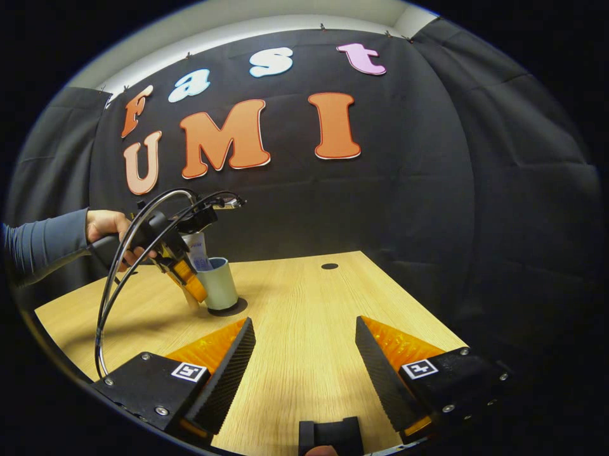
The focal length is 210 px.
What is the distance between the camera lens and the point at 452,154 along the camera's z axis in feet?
1.85

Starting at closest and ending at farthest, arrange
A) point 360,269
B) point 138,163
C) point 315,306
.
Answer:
point 315,306, point 360,269, point 138,163

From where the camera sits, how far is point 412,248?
76.7cm

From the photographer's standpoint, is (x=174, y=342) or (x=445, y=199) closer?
(x=174, y=342)

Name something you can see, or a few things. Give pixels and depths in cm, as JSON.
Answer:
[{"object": "table", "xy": [306, 304], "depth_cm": 40.6}]

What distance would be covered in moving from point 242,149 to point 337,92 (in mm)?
449

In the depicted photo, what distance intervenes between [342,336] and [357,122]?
75.0 centimetres

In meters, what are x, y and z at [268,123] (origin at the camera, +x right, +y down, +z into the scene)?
(-0.131, -0.441, 0.655)

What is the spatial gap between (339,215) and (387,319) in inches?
19.68

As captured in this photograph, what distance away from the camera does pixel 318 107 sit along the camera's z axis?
2.072 feet

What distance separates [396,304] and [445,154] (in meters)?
0.64

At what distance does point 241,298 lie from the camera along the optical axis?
0.46 meters

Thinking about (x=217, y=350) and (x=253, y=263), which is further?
(x=253, y=263)

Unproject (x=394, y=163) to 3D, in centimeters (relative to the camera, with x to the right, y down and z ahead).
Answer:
(33.7, -27.9, 67.6)

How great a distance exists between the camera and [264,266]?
2.363 feet

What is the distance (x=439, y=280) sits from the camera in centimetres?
69.8

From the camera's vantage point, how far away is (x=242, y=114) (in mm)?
641

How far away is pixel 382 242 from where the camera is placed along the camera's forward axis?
77.1cm
